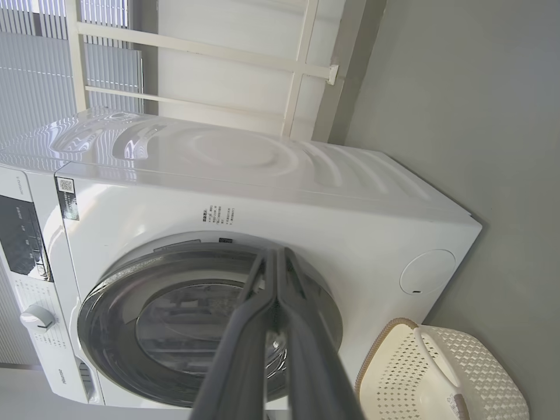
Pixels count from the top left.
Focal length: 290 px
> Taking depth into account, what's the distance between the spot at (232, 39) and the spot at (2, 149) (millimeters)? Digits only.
744
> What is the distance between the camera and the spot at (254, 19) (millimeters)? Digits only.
888
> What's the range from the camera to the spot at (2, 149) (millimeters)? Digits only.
378
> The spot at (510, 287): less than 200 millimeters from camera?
no
